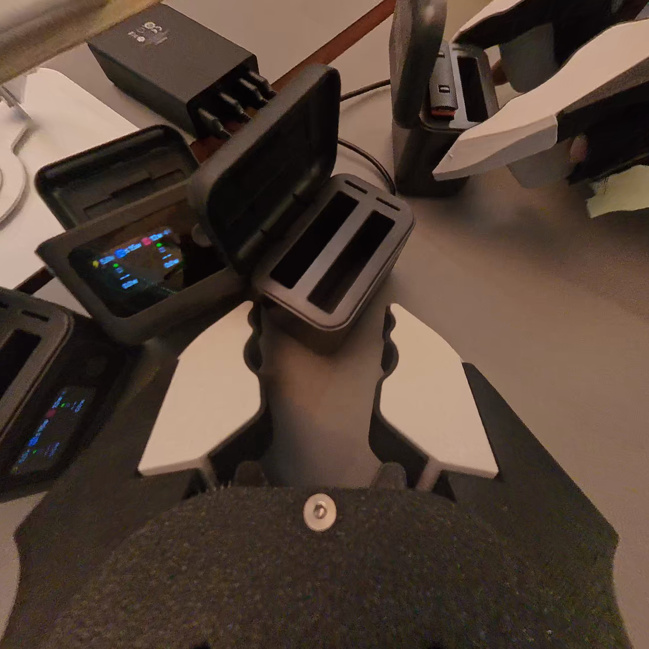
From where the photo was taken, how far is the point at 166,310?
0.360 ft

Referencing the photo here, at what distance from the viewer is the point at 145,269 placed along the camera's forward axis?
0.366 feet

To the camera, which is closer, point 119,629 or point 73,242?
point 119,629

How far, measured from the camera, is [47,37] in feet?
0.29

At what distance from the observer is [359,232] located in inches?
4.86

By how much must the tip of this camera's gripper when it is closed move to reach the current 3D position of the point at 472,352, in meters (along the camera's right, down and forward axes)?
(0.087, 0.026, 0.014)

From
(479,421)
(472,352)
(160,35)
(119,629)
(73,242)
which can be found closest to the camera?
(119,629)

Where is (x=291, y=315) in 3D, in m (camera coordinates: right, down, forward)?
(-0.014, -0.004, 0.113)

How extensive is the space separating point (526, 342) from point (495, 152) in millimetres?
105

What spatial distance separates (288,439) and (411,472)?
0.09 metres

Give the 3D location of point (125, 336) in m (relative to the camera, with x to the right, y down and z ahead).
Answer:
(-0.079, 0.005, 0.108)

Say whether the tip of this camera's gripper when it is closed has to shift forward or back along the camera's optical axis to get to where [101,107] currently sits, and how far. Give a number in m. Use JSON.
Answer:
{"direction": "forward", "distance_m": 0.061}

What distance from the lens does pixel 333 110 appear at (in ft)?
0.35

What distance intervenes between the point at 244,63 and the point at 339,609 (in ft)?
0.92

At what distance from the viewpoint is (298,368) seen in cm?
15.2

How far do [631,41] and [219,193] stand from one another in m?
0.17

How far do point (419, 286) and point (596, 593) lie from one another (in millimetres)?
144

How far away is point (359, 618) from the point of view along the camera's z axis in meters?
0.04

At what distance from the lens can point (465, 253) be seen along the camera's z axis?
179mm

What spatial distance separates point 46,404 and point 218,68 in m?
0.23

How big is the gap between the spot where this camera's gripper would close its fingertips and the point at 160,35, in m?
0.24

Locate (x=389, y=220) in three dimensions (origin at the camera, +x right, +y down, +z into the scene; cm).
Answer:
(3.0, -4.8, 12.5)

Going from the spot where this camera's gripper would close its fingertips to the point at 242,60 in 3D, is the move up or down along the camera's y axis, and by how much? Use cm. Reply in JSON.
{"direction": "up", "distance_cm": 17.6}

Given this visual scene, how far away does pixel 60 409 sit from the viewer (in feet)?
0.36

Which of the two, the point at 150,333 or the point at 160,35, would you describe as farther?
the point at 160,35

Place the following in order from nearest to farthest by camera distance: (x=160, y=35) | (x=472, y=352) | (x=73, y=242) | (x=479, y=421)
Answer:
(x=479, y=421), (x=73, y=242), (x=472, y=352), (x=160, y=35)

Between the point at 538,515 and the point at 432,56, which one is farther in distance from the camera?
the point at 432,56
